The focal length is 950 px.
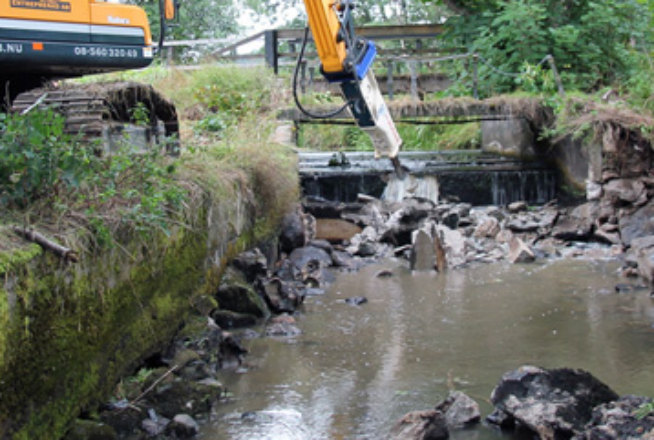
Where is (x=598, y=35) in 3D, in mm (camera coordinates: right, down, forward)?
(4640, -3153, 16069)

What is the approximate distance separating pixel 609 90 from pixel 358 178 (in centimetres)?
366

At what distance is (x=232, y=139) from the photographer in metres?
9.28

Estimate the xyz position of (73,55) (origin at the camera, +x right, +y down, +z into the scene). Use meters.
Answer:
(-1.73, -1.12, 6.43)

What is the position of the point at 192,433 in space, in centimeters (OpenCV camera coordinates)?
(-67, 105, 489)

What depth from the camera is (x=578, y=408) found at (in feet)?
15.0

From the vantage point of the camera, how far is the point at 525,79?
15153 millimetres

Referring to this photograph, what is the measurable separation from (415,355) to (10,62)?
323 cm

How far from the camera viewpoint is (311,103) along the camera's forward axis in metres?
14.9

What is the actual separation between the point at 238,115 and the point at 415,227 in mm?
2930

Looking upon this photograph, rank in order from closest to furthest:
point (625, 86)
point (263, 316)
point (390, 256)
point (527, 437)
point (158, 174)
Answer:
point (527, 437) → point (158, 174) → point (263, 316) → point (390, 256) → point (625, 86)

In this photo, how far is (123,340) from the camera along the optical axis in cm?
523

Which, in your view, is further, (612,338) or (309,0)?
(309,0)

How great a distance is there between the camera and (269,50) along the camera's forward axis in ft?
56.0

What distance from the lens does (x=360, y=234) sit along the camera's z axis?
36.1ft

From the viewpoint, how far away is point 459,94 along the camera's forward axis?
16.8 metres

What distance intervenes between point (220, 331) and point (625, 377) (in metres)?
2.61

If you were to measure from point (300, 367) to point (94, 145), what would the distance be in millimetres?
1926

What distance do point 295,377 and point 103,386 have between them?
1.32 meters

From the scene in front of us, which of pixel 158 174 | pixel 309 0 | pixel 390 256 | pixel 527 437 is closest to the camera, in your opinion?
pixel 527 437

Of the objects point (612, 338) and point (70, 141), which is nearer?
point (70, 141)

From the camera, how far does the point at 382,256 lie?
33.8ft

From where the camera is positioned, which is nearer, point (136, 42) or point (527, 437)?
point (527, 437)
